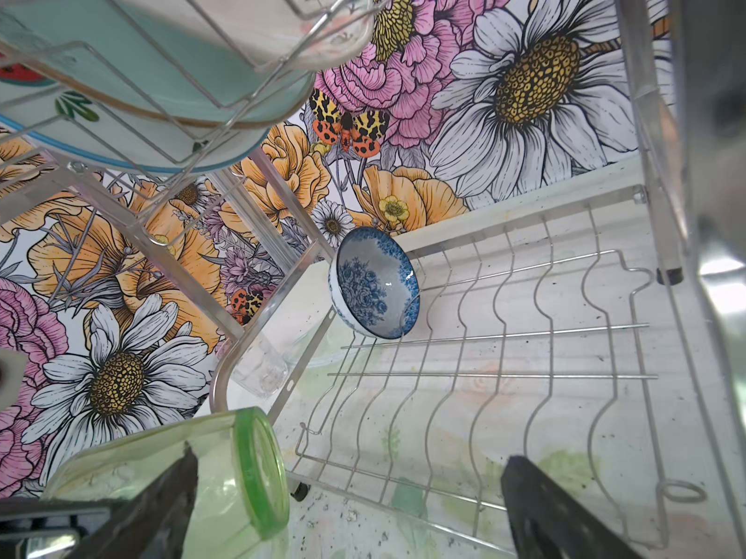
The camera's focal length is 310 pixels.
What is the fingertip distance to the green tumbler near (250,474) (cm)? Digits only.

8.5

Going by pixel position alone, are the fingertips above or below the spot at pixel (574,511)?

above

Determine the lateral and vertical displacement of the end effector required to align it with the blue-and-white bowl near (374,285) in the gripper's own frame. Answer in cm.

right: 3.3; down: 7.5

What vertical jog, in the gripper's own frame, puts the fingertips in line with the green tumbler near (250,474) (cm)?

down: 5.7

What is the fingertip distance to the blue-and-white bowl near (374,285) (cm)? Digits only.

29.8

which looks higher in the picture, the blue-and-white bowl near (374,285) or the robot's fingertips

the blue-and-white bowl near (374,285)

